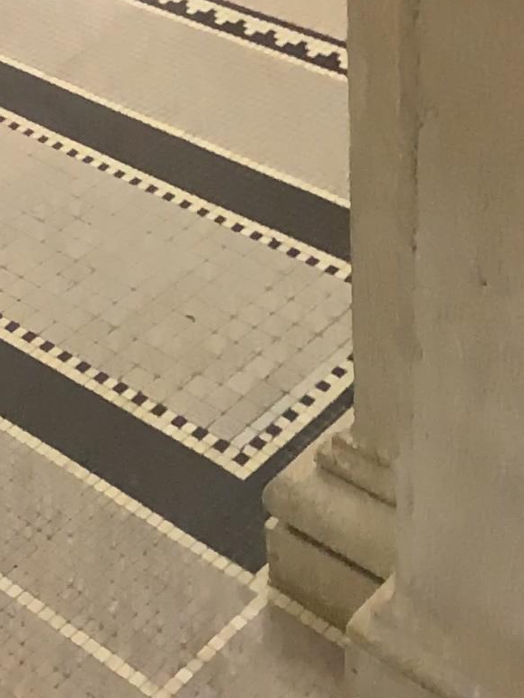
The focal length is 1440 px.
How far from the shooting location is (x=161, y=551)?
6.21 ft

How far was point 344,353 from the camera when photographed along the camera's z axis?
6.84ft

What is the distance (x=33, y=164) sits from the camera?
2.59m

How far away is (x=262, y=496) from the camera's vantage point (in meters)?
1.90

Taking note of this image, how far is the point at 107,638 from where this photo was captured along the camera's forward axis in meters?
1.78

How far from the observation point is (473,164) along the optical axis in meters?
1.08

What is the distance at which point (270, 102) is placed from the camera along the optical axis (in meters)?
2.69

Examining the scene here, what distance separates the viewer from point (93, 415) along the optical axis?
208 centimetres
